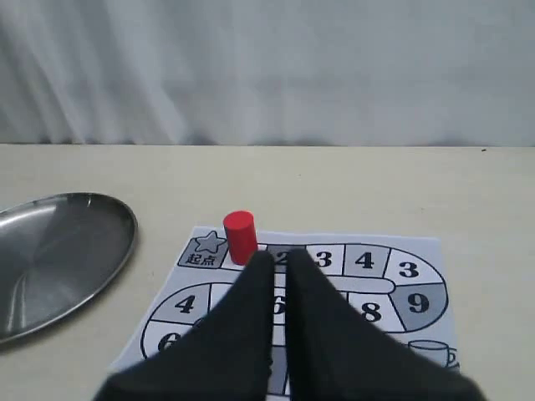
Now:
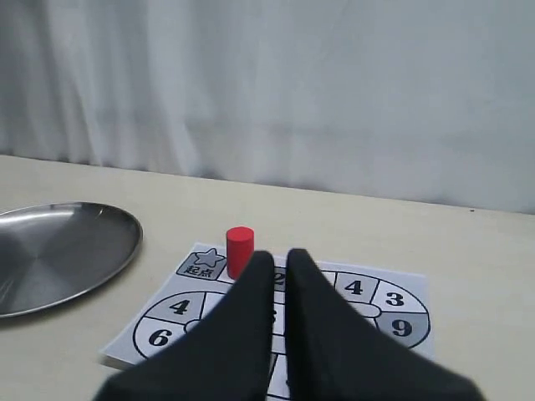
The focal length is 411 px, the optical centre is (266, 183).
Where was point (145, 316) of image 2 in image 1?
[151, 319]
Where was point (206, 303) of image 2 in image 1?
[212, 297]
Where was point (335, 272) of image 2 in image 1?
[344, 245]
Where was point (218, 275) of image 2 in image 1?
[222, 261]
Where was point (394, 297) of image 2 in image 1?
[407, 268]
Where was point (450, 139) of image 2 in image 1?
[457, 77]
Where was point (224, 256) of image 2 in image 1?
[225, 239]
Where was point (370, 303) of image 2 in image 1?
[383, 277]
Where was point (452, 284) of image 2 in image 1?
[467, 244]
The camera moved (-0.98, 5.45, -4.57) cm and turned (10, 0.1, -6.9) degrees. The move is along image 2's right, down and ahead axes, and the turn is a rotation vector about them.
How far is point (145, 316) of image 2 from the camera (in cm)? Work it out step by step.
Same point in image 1: (151, 319)
Lens distortion: small
Corrected for the turn = (151, 319) rotated by (-10, -0.1, 6.9) degrees = (120, 388)
Parallax in y = 388 - 316 = 72 px
Pixels from centre = 388 - 183 = 205 px
Depth = (focal length × move down - pixels from centre × move ahead) / parallax = (411 × 5.45 - 205 × (-4.57)) / 72 = (2239.95 - (-936.85)) / 72 = 3176.8 / 72 = 44.1 cm
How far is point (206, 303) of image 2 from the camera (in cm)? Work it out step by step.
Same point in image 1: (212, 297)
Lens distortion: small
Corrected for the turn = (212, 297) rotated by (-10, -0.1, 6.9) degrees = (189, 371)
Parallax in y = 371 - 303 = 68 px
Pixels from centre = 371 - 183 = 188 px
Depth = (focal length × move down - pixels from centre × move ahead) / parallax = (411 × 5.45 - 188 × (-4.57)) / 68 = (2239.95 - (-859.16)) / 68 = 3099.11 / 68 = 45.6 cm
